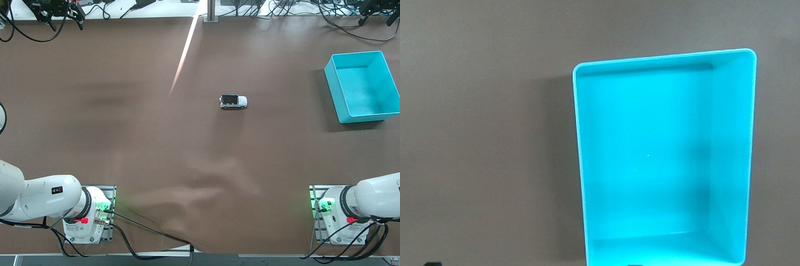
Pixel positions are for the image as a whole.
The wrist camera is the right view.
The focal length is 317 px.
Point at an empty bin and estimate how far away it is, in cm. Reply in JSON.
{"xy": [663, 171], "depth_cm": 54.8}
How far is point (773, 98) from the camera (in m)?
0.516
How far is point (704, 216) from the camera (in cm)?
56.7
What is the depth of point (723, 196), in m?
0.516
